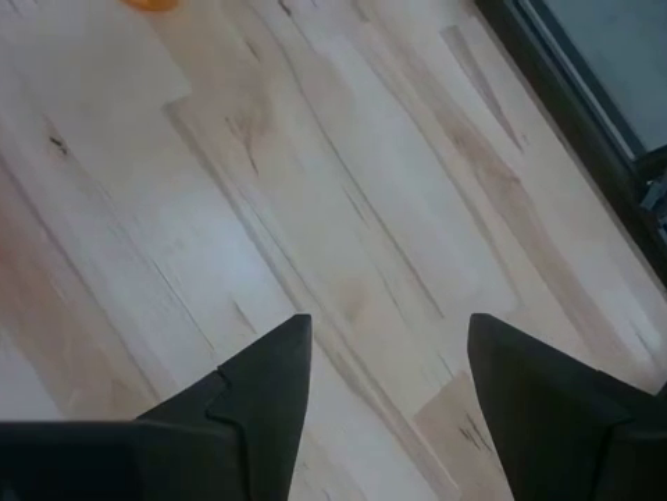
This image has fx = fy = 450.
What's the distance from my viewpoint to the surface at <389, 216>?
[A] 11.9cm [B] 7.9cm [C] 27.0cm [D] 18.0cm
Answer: [C]
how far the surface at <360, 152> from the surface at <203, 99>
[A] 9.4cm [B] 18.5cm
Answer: [A]
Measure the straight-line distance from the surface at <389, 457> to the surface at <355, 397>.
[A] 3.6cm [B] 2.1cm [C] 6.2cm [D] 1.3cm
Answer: [A]
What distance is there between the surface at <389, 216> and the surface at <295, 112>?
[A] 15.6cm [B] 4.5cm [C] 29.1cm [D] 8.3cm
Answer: [D]
